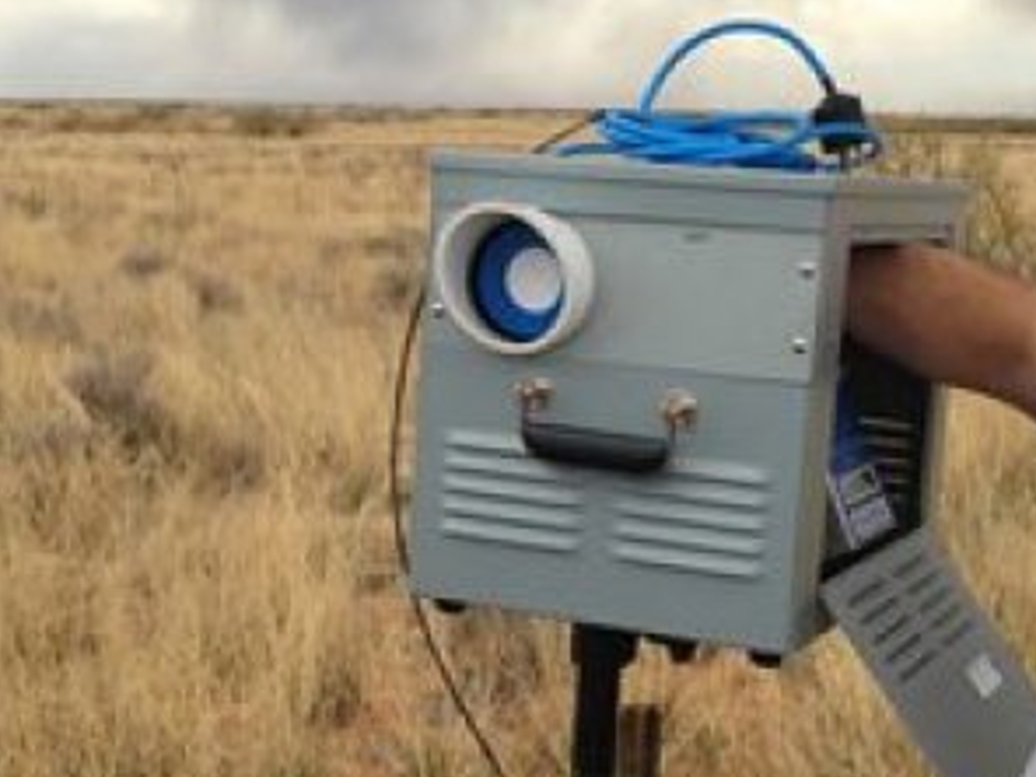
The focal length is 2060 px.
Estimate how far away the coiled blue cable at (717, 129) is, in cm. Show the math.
Edges: (586, 121), (877, 136)
Physical size: about 29.8 cm
Apparent size = sqrt((877 - 586)^2 + (136 - 121)^2) = 291 px
Distance = focal length * physical size / apparent size = 2060 * 29.8 / 291 = 211.0 cm
